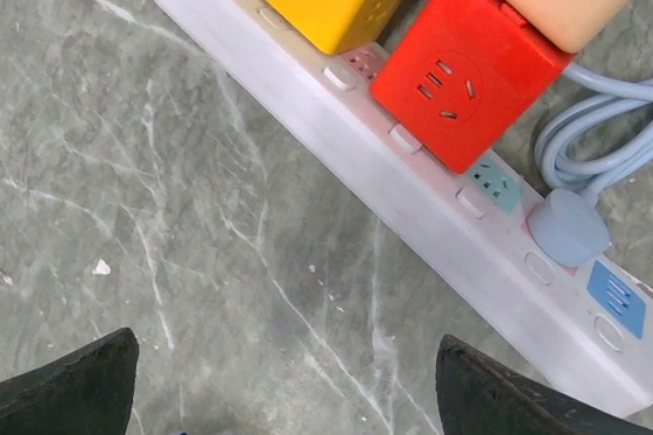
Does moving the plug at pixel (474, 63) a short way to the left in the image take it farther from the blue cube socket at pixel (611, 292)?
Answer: yes
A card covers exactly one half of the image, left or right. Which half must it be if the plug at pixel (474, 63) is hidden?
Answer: right
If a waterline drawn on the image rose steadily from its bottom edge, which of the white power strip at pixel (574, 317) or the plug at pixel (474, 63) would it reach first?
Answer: the white power strip
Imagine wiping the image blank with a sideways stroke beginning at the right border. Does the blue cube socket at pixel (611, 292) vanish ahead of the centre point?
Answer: yes
